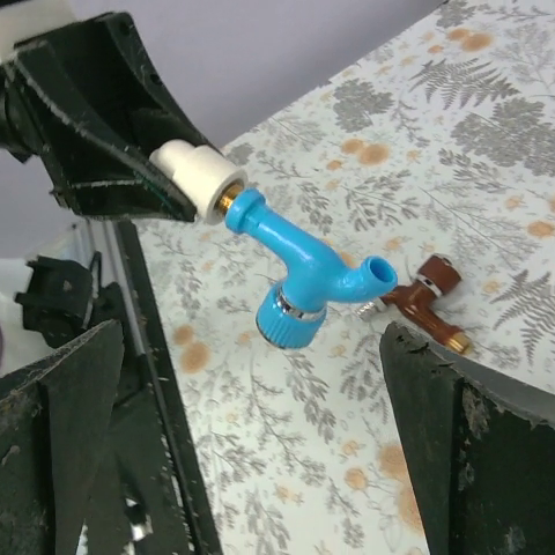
Cutting a taut straight cable from the camera to each object, which object, the red-brown faucet at (427, 303) or the blue faucet at (300, 278), gets the longer cable? The red-brown faucet
Tap the red-brown faucet at (427, 303) on its left side, camera view. Does the red-brown faucet at (427, 303) end up closer or farther, relative to the blue faucet at (300, 278)? Farther
If the robot clears objects from left to right in the image, which does it pick first, the red-brown faucet at (427, 303) or the blue faucet at (300, 278)? The blue faucet
Would the red-brown faucet at (427, 303) need a longer hook than the blue faucet at (300, 278) to pull it in to the camera? Yes
